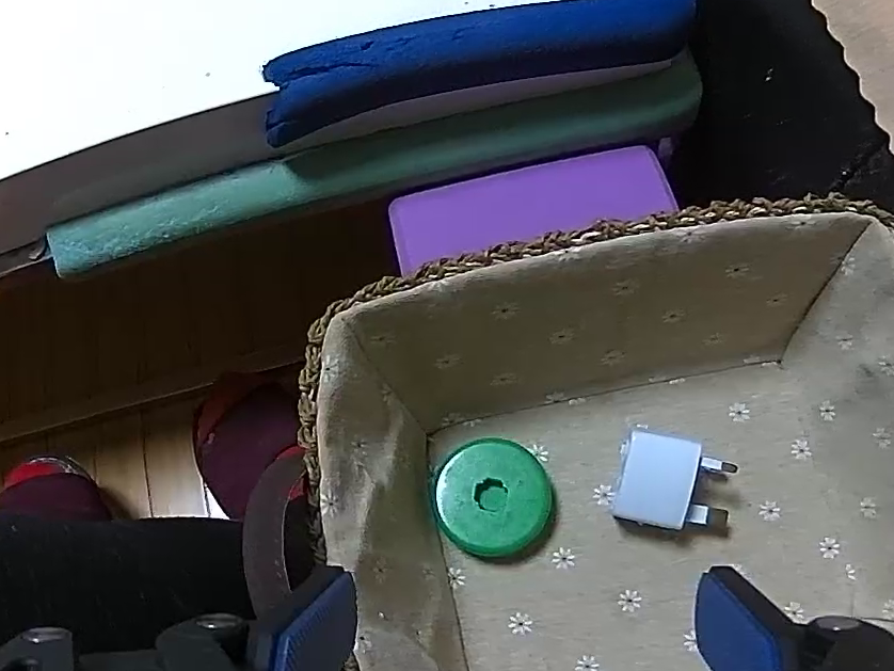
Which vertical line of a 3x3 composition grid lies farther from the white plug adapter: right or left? Left
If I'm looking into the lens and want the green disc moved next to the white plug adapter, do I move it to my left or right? Left
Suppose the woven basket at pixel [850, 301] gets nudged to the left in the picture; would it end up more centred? Yes
